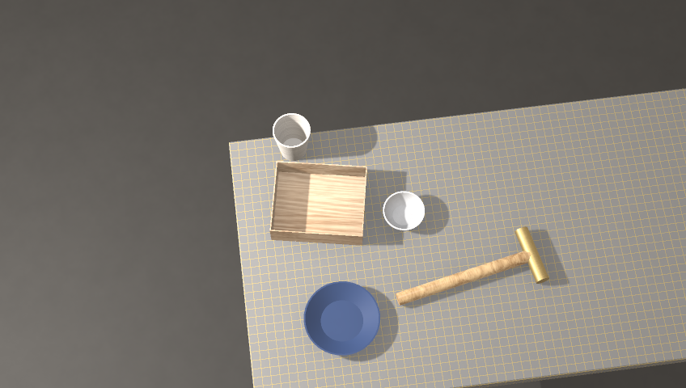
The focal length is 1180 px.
Not the pixel distance, the real one: how far is the hammer at (483, 271) from the cup at (292, 136)? I need it in metres. Answer: 0.47 m
What depth would a depth sensor at the camera report for the spot at pixel (533, 37)? I need it in metres. Answer: 3.16 m
Range to the hammer at (483, 271)? I need it in metres. Answer: 2.24 m
Compute the depth of the cup at (292, 136) in camera coordinates. I need it in metres. Answer: 2.37 m
Which lies at the greater depth: the spot at pixel (342, 339) or the spot at pixel (84, 73)? Answer: The spot at pixel (84, 73)
